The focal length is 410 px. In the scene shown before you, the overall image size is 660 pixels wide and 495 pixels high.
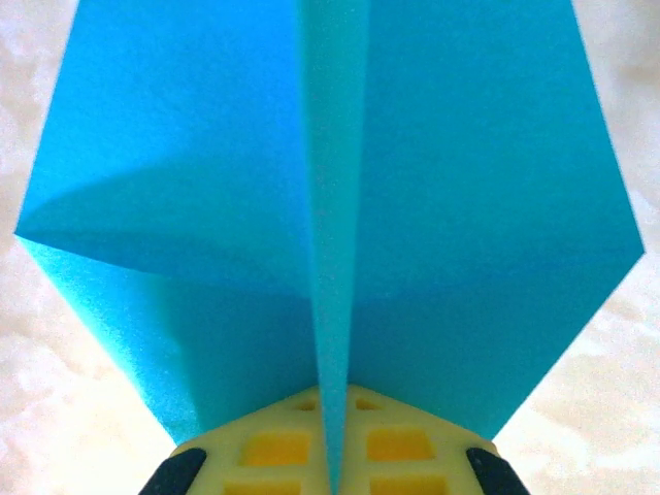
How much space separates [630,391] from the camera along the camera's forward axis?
13.6 centimetres

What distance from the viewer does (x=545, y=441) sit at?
14.1cm

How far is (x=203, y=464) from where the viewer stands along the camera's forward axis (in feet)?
0.20

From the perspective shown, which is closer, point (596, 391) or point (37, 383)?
point (596, 391)

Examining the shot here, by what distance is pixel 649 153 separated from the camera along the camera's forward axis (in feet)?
0.42

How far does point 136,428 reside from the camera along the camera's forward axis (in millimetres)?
162

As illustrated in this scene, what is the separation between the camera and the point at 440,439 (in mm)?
67

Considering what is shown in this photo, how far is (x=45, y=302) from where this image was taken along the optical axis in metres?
0.16

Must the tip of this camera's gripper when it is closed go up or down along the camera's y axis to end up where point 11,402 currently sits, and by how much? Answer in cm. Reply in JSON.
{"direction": "down", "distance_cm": 2.8}

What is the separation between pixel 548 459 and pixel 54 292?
0.645 ft

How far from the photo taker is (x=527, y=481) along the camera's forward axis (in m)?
0.14

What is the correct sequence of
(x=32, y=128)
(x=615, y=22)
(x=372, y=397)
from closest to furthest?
(x=372, y=397)
(x=615, y=22)
(x=32, y=128)

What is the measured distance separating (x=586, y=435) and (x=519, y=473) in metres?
0.03

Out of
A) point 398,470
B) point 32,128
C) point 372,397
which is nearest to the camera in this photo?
point 398,470

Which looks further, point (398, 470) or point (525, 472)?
point (525, 472)

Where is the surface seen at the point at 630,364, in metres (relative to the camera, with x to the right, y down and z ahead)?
(0.101, 0.038, 0.135)

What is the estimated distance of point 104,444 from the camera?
0.539ft

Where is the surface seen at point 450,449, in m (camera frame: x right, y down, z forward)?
(0.019, 0.031, 0.064)

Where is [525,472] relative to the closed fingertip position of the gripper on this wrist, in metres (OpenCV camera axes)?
(0.069, 0.044, 0.050)

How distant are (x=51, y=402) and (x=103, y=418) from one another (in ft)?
0.08

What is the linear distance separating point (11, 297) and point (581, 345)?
21.6cm

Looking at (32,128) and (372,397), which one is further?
(32,128)

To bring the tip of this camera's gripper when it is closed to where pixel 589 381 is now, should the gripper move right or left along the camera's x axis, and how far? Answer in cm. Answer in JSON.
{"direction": "right", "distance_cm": 8.8}

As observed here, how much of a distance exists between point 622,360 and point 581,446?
1.31 inches

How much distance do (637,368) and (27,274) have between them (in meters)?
0.23

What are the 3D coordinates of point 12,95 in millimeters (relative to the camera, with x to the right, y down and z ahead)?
(-121, -60, 153)

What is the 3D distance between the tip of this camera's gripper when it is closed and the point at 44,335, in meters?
0.14
